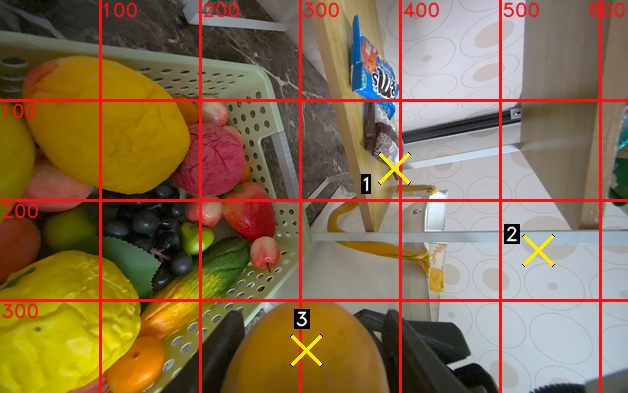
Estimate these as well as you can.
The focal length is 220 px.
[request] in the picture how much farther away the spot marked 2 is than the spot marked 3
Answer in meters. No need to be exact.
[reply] 0.51 m
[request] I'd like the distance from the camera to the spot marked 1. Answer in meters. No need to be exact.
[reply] 0.30 m
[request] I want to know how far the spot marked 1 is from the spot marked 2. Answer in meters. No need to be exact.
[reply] 0.59 m
